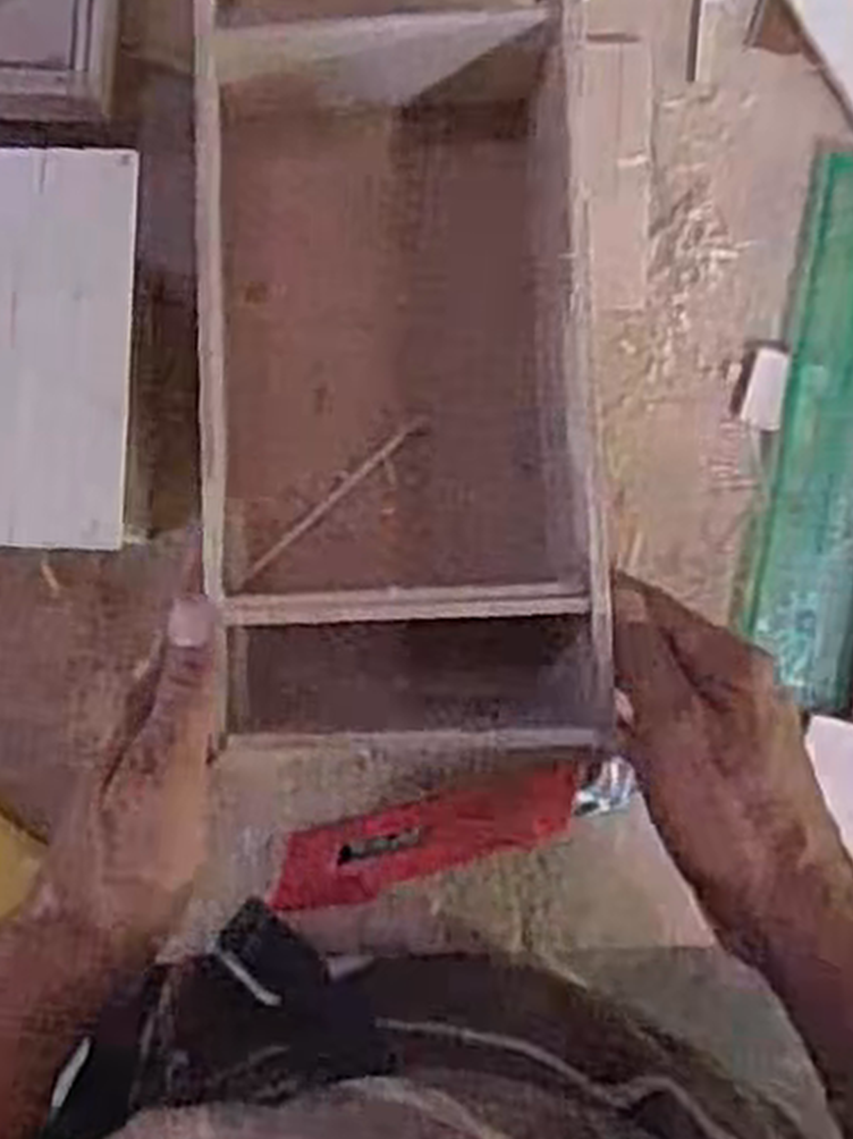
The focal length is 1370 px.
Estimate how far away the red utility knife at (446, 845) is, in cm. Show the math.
Edges: (268, 891), (628, 770)
Real span parallel to the image plane: about 15.6 cm
Apparent span = sqrt((628 - 268)^2 + (891 - 770)^2) = 380 px
Depth = focal length * real span / apparent span = 1370 * 15.6 / 380 = 56.2 cm
